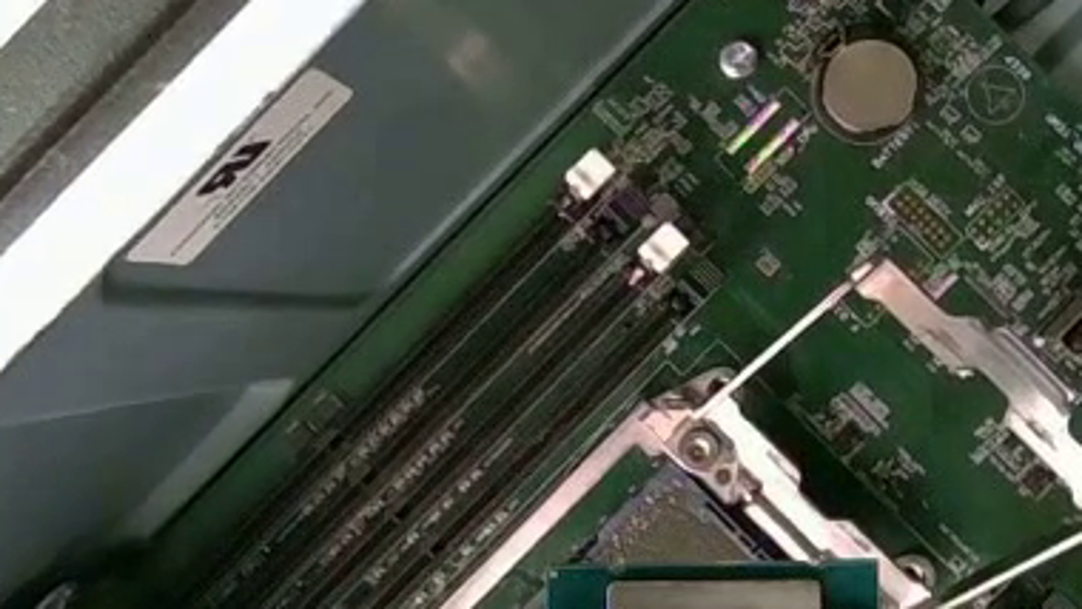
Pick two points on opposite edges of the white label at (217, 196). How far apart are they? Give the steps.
Physical span ≈ 3.0 cm
Edges: (153, 263), (331, 79)
Apparent span = √((331 − 153)² + (263 − 79)²) = 256 px
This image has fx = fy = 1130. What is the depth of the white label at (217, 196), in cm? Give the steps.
Depth = focal length × physical span ÷ apparent span = 1130 × 3.0 ÷ 256 = 13.2 cm
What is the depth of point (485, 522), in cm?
23.8
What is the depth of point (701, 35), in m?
0.24
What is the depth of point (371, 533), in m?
0.24
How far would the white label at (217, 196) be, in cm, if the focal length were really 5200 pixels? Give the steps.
Depth = focal length × physical span ÷ apparent span = 5200 × 3.0 ÷ 256 = 60.9 cm
